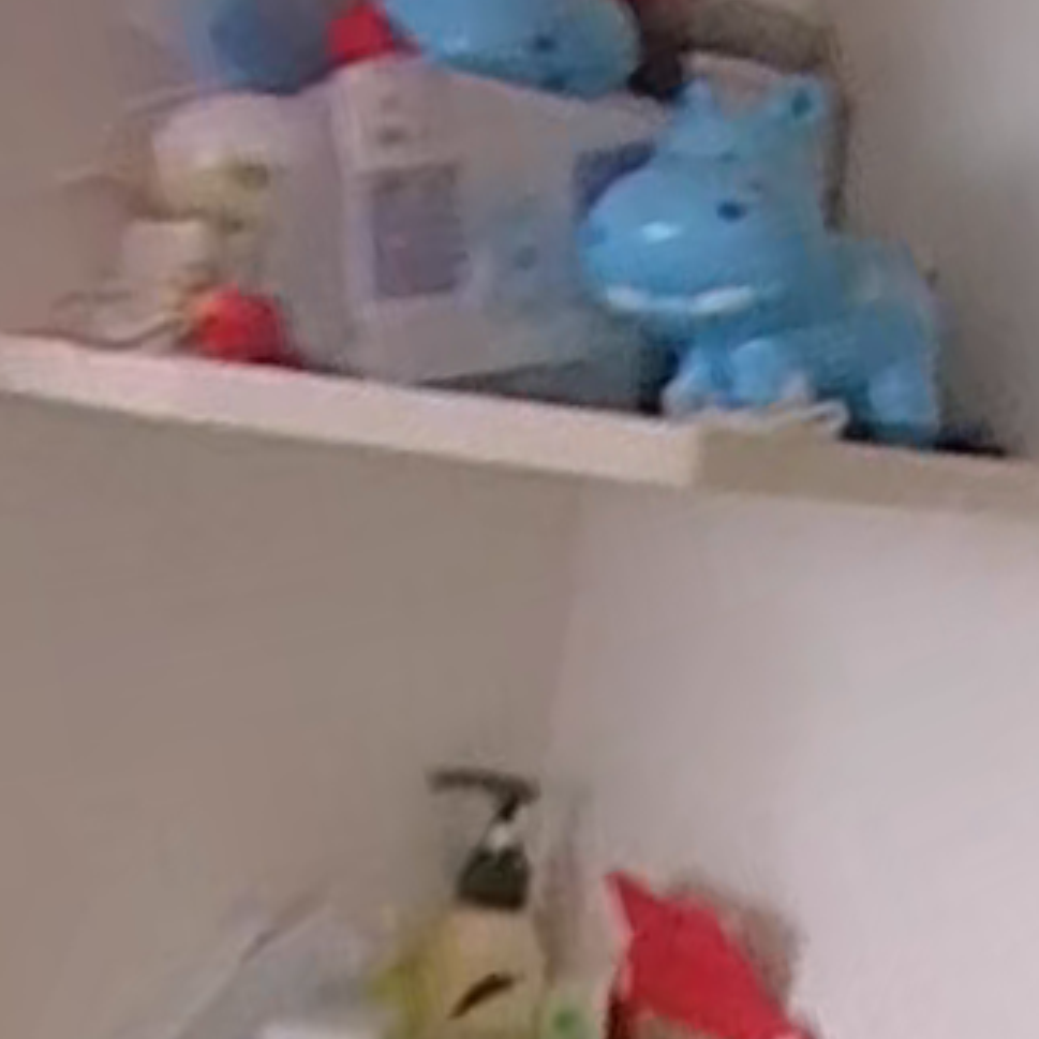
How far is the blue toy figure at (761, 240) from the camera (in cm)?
73.0
